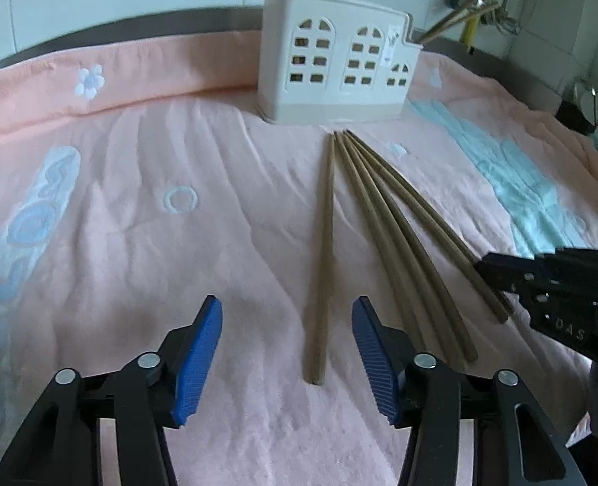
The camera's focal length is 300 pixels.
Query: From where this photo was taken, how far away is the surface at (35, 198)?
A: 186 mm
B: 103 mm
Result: A: 186 mm
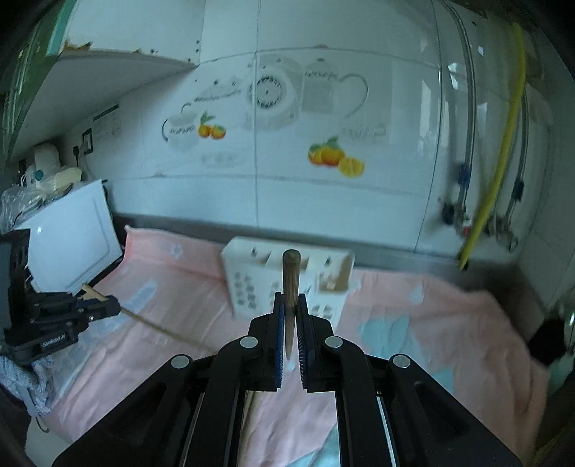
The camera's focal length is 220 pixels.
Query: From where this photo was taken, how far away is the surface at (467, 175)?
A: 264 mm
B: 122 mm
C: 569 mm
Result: A: 264 mm
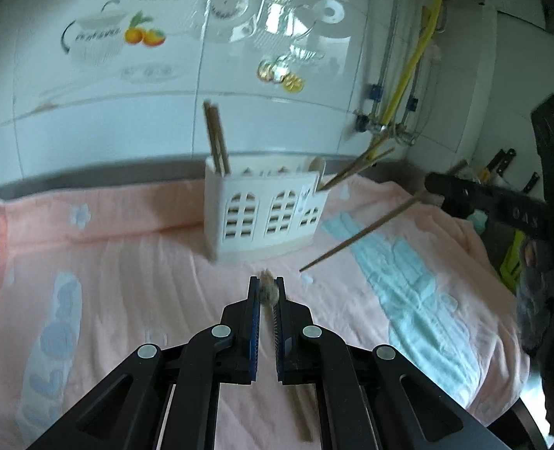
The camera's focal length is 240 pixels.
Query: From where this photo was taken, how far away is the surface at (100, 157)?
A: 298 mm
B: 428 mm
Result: A: 298 mm
